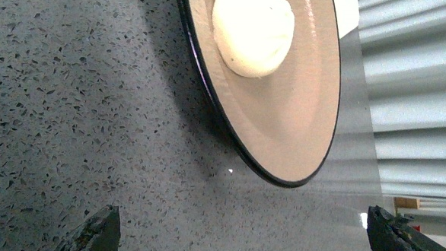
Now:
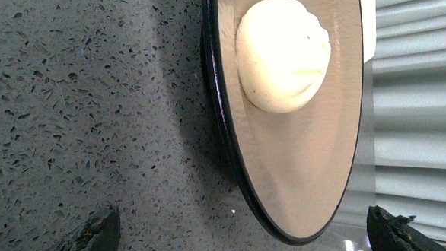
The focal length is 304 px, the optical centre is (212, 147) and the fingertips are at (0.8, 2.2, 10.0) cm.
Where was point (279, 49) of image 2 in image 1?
[247, 21]
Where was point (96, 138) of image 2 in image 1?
[106, 108]
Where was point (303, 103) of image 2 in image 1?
[276, 66]
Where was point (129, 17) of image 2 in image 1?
[121, 9]
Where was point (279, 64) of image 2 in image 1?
[249, 33]
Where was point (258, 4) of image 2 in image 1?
out of view
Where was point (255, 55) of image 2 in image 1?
[228, 28]
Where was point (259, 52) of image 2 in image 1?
[231, 26]
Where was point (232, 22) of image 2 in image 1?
[204, 2]
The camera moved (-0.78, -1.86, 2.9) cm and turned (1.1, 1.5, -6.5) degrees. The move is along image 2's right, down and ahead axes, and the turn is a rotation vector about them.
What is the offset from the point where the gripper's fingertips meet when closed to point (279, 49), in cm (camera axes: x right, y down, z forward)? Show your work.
Match in image 1: (247, 21)
Lens distortion: small
Without the rotation = (247, 21) rotated by (-1.1, -1.5, 6.5) degrees = (252, 32)
Shift in x = 252 − 279 = -27 px
Pixels from centre = 252 − 212 = 40 px
Depth = (focal length × move right − pixels from centre × move ahead) ÷ shift = (304 × (-0.78) − 40 × 2.9) ÷ (-27) = (-237.12 − 116) ÷ (-27) = -353.12 ÷ (-27) = 13.1 cm
Right of the camera = (x − centre x) × depth ÷ focal length = (279 − 212) × 13.1 ÷ 304 = 2.9 cm
Down from the camera = (y − centre y) × depth ÷ focal length = (49 − 147) × 13.1 ÷ 304 = -4.2 cm
From the fingertips = (right, down, depth) − fingertips = (2.9, -4.2, 13.1) − (0.8, 2.2, 10.0) = (2.1, -6.4, 3.1) cm
Would the fingertips close on that exact spot? no
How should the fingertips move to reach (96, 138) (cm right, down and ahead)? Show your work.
Match in image 1: (106, 108)
Lens distortion: small
Without the rotation = (106, 108) rotated by (-1.1, -1.5, 6.5) degrees = (102, 101)
Shift in y = 101 − 138 = -37 px
Pixels from centre = 101 − 147 = -46 px
Depth = (focal length × move down − pixels from centre × move ahead) ÷ shift = (304 × (-1.86) − (-46) × 2.9) ÷ (-37) = (-565.44 − (-133.4)) ÷ (-37) = -432.04 ÷ (-37) = 11.7 cm
Right of the camera = (x − centre x) × depth ÷ focal length = (96 − 212) × 11.7 ÷ 304 = -4.5 cm
Down from the camera = (y − centre y) × depth ÷ focal length = (138 − 147) × 11.7 ÷ 304 = -0.3 cm
From the fingertips = (right, down, depth) − fingertips = (-4.5, -0.3, 11.7) − (0.8, 2.2, 10.0) = (-5.3, -2.5, 1.7) cm
Would the fingertips close on that exact spot? no
